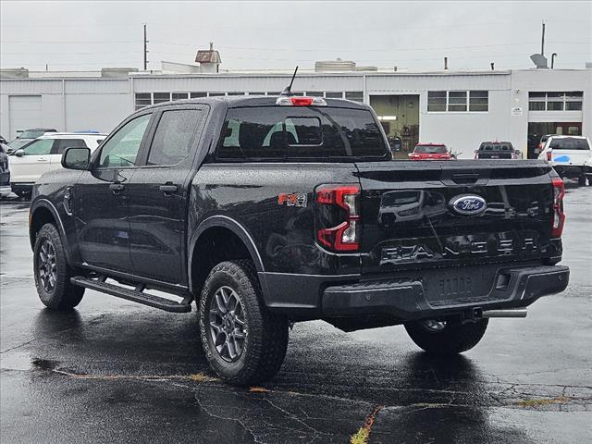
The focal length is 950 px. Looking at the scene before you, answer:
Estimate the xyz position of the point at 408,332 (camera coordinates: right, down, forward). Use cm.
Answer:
(88, 87, 746)

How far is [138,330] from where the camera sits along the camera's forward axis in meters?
8.21

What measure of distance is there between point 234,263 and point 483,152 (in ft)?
115

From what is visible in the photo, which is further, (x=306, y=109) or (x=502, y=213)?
(x=306, y=109)

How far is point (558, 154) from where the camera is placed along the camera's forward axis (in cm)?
3584

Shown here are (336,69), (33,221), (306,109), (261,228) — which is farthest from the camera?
(336,69)

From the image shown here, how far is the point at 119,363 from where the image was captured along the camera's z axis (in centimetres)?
700

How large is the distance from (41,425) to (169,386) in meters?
1.07

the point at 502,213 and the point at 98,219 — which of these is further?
the point at 98,219

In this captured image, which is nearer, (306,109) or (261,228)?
(261,228)

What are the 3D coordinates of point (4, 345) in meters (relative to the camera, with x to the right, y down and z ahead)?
(-2.33, 0.99, 7.61)

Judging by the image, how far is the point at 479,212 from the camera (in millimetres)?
5953

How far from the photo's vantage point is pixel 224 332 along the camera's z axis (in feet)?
21.1

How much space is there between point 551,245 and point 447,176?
3.35 feet

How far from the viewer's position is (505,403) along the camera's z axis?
19.3 ft

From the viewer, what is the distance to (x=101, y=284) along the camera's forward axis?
8086 mm

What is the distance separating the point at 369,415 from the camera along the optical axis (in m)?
5.59

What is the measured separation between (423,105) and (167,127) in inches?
1903

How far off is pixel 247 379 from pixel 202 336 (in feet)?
1.97

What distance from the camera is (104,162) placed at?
8.14 m

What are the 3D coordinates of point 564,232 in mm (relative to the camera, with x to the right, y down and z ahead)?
(4885, 193, 17328)

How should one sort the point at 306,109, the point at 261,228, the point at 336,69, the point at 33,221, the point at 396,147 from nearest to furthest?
the point at 261,228 < the point at 306,109 < the point at 33,221 < the point at 396,147 < the point at 336,69

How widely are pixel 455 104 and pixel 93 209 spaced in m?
48.0
